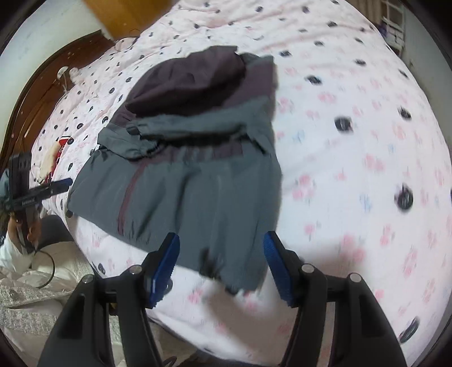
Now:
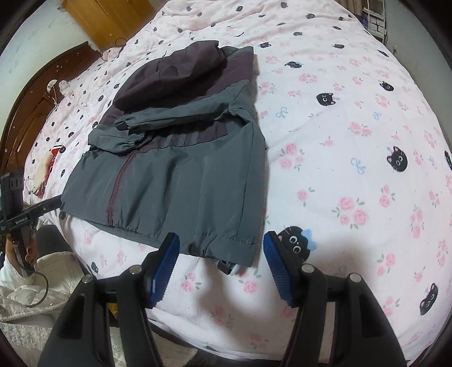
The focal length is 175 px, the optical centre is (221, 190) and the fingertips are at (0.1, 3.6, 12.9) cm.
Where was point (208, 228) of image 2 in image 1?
[219, 253]
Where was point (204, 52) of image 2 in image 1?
[223, 61]
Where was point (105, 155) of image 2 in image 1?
[115, 159]
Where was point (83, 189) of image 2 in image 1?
[92, 191]
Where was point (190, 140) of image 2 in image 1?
[204, 155]
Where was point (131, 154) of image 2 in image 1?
[143, 162]
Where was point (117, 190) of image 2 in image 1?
[128, 199]
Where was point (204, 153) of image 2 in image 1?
[218, 172]
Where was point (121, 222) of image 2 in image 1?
[132, 234]
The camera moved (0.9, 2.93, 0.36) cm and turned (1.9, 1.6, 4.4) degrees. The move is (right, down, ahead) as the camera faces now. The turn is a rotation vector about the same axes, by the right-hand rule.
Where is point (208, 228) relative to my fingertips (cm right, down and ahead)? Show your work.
Match in image 1: (219, 253)
Lens distortion: too large to triangulate
Depth by eye ≈ 13.1 cm
Right of the camera = (x − centre x) × depth ÷ focal length = (208 − 221) × 13.1 ÷ 175 = -1.0 cm
Down from the camera = (y − centre y) × depth ÷ focal length = (228 − 190) × 13.1 ÷ 175 = 2.8 cm
Offset = (right, down, depth) − fingertips = (-1.0, 2.8, 13.1) − (0.1, 3.6, 12.9) = (-1.1, -0.8, 0.2) cm
Would closing now pinch that exact spot? yes
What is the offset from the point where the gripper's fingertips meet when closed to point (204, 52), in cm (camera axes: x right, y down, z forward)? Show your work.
Match in image 1: (223, 61)
Lens distortion: too large to triangulate
Depth by eye ≈ 20.1 cm
Right of the camera ≈ -2.5 cm
Down from the camera ≈ -20.7 cm
Offset = (right, down, depth) − fingertips = (-2.5, -20.7, 20.1) − (0.1, 3.6, 12.9) = (-2.6, -24.3, 7.2) cm
Would closing now pinch that exact spot? no
